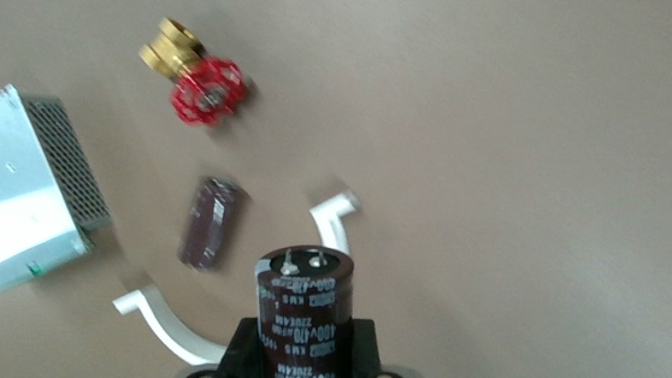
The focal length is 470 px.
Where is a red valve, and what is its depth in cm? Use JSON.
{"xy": [205, 94], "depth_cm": 29.9}
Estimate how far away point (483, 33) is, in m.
0.295
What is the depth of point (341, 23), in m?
0.314
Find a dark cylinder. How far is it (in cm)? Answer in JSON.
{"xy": [208, 223], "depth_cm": 33.1}
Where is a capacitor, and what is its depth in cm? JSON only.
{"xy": [304, 331], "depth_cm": 13.9}
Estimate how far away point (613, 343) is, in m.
0.299
